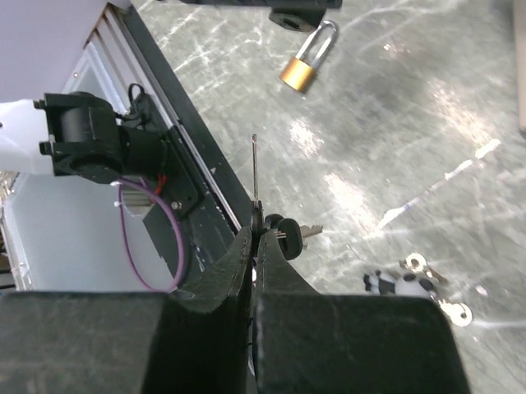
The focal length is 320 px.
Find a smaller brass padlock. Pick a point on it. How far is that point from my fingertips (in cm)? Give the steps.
Where the fingertips would meet: at (257, 235), depth ≈ 14.9 cm
Smaller brass padlock: at (298, 74), depth ≈ 32.7 cm
Forward = object depth - fingertip depth = 32.7 - 14.9 = 17.8 cm
Right of the fingertips ≈ 3.6 cm
Down from the fingertips ≈ -14.1 cm
Total distance = √(forward² + right² + down²) = √(17.8² + 3.6² + (-14.1)²) = 23.0 cm
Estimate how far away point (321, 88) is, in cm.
32.6
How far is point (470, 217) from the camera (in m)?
0.253
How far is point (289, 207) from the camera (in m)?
0.342
